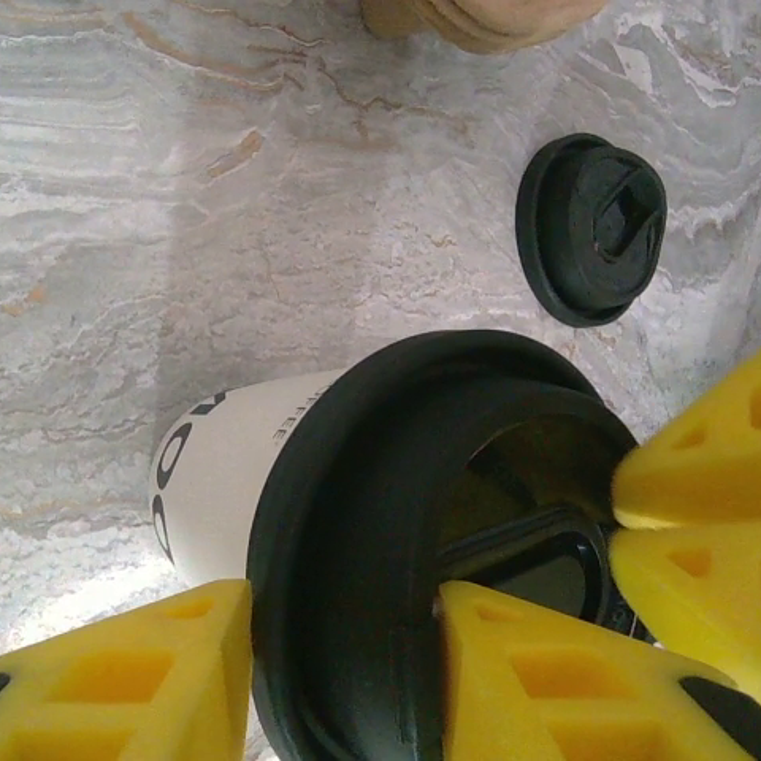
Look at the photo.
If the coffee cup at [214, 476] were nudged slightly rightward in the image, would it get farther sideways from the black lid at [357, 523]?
no
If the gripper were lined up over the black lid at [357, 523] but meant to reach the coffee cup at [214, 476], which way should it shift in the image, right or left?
left
